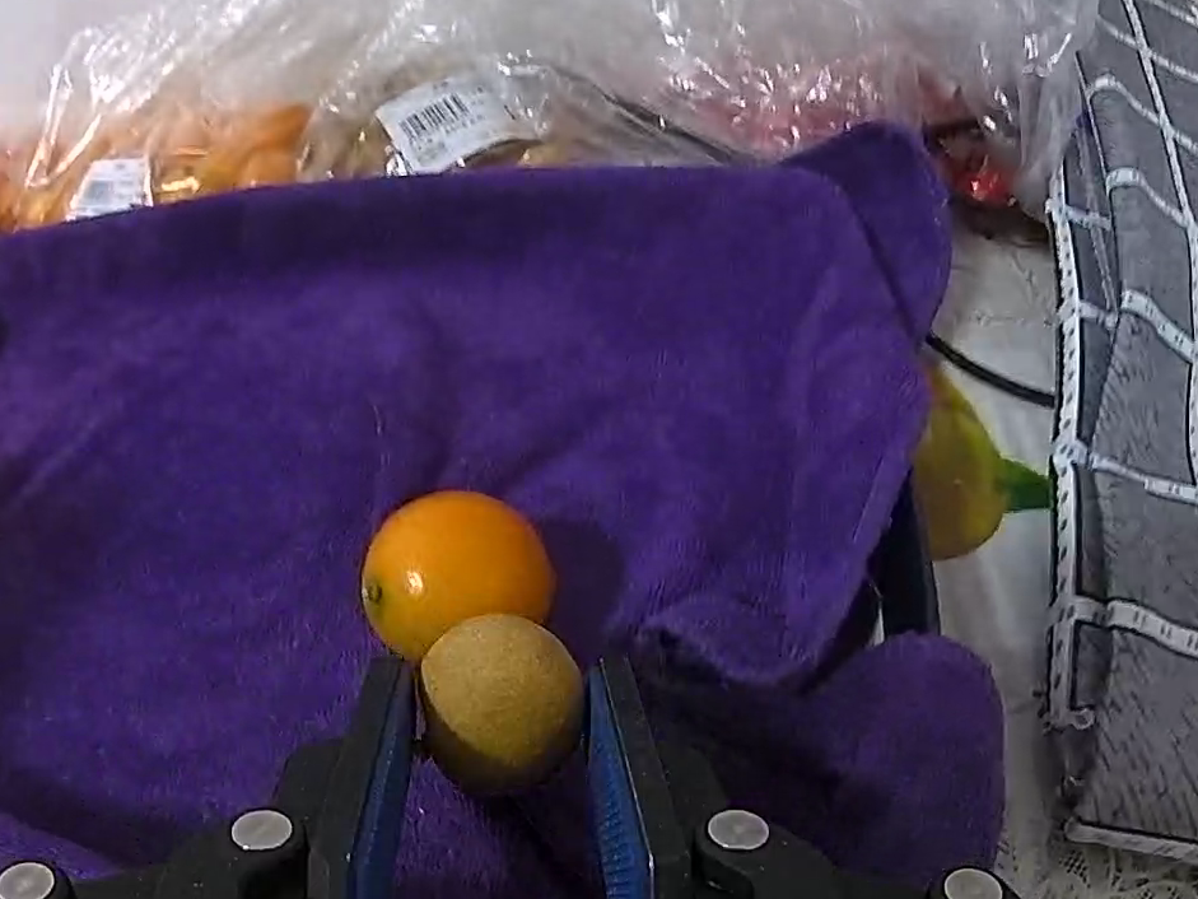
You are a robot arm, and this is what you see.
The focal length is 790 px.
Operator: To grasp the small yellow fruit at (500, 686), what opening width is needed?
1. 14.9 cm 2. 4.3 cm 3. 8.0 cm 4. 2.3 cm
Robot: 4
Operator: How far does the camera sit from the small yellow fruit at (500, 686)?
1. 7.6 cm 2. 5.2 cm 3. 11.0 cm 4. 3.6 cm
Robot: 3
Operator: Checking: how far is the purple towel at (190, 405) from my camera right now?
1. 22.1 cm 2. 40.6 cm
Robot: 1
